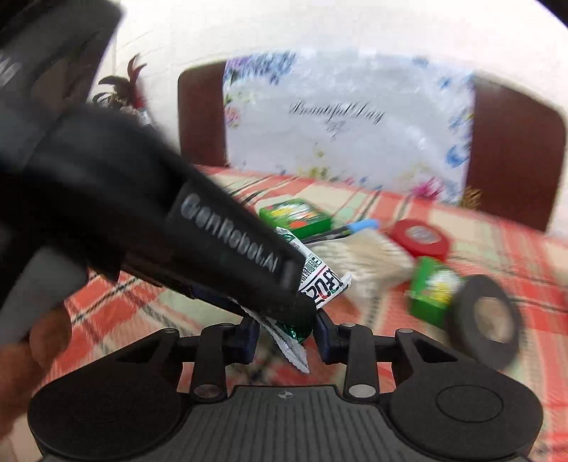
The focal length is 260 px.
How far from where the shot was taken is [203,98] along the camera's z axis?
449 mm

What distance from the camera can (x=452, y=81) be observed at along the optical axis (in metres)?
0.25

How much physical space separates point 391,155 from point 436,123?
8.7 cm

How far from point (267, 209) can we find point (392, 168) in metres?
0.21

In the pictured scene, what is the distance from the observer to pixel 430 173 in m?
0.34

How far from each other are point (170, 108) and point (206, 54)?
0.522ft

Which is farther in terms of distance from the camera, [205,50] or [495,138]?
[205,50]

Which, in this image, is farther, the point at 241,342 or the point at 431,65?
the point at 431,65

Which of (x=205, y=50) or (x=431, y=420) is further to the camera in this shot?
(x=205, y=50)

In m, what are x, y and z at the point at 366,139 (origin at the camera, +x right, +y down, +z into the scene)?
(0.118, -0.165, 0.363)

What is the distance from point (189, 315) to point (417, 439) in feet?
0.59

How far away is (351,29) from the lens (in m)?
0.28

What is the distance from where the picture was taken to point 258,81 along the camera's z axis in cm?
38.3

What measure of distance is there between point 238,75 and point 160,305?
0.41m

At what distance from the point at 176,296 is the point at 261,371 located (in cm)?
10.1

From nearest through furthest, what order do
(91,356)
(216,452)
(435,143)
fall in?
1. (216,452)
2. (91,356)
3. (435,143)

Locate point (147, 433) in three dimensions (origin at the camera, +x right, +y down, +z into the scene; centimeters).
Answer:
(-2.9, 3.8, 3.9)

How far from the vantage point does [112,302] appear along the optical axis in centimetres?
19.1

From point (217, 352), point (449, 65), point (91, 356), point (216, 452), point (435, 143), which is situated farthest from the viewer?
point (435, 143)

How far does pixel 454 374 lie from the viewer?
0.05m

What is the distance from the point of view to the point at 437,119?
296 mm

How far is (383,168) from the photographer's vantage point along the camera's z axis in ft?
1.22

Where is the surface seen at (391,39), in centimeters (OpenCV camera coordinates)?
(14.6, -29.8, 26.5)
